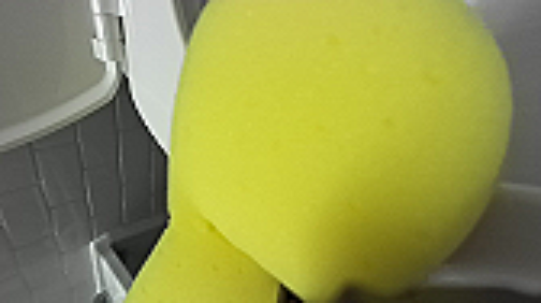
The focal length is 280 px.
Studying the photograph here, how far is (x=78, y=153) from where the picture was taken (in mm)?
614

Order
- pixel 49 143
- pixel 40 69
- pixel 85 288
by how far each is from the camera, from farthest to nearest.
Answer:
pixel 85 288 > pixel 49 143 > pixel 40 69

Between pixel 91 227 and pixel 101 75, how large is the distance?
0.613 meters

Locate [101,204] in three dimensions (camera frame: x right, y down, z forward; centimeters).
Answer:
(-41.8, 13.1, 72.6)

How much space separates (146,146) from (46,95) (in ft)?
1.634

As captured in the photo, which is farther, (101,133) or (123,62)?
(101,133)

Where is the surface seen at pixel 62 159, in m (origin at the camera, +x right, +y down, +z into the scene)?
(-0.426, 0.012, 0.596)

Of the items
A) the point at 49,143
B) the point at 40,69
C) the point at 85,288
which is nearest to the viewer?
the point at 40,69

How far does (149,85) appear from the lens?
0.253m

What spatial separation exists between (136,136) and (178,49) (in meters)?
0.551

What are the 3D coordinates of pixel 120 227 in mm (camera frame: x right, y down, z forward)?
(-412, 212, 813)

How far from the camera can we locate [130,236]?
81.0cm

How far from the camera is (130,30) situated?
245 millimetres

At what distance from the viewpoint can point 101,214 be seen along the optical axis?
2.428ft

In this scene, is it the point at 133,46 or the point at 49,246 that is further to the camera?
the point at 49,246

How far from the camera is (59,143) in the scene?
0.574 meters

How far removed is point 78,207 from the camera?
26.86 inches

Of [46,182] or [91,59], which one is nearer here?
[91,59]

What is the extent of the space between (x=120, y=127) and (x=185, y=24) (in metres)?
0.530

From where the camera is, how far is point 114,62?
10.47 inches

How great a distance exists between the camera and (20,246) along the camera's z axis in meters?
0.625

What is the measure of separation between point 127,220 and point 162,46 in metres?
0.730

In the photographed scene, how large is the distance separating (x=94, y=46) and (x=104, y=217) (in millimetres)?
625
